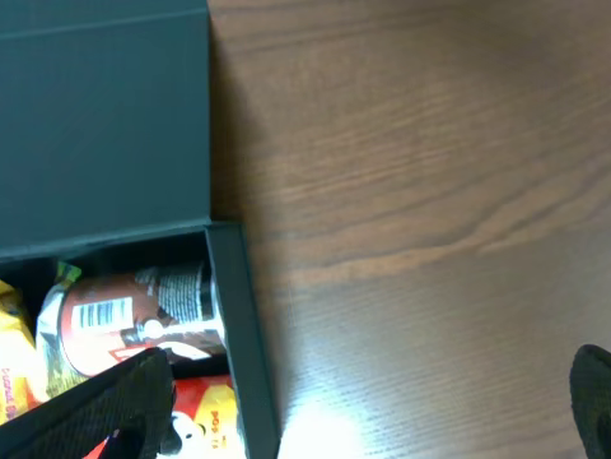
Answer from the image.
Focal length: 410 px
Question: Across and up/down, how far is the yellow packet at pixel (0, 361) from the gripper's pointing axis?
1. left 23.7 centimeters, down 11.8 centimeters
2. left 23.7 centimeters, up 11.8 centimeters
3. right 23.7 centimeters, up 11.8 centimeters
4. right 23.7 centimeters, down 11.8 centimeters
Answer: 1

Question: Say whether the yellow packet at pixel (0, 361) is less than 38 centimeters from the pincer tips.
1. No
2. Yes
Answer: 2

